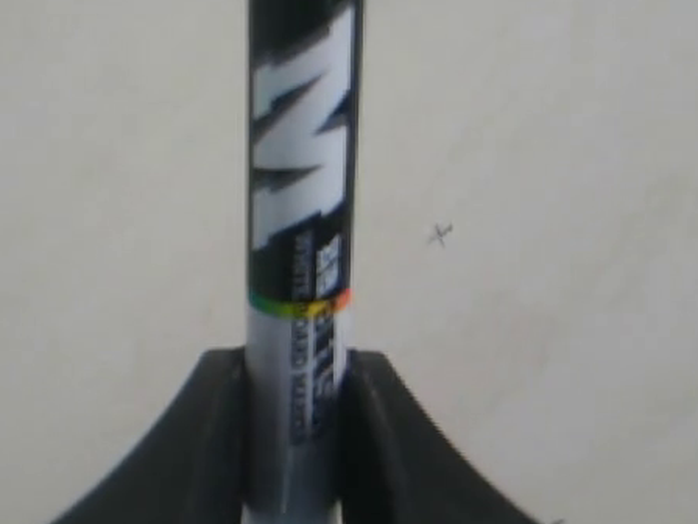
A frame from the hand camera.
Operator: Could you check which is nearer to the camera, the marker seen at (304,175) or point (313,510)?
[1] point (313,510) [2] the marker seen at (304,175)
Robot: [2] the marker seen at (304,175)
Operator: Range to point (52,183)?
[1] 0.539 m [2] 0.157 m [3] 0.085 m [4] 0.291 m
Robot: [4] 0.291 m
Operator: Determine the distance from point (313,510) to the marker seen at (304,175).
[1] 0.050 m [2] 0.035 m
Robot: [1] 0.050 m
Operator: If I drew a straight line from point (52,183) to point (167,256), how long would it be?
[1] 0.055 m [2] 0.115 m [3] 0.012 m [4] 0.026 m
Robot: [1] 0.055 m
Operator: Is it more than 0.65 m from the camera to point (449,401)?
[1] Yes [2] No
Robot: [2] No
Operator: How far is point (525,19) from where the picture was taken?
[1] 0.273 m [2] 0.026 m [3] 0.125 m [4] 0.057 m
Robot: [1] 0.273 m
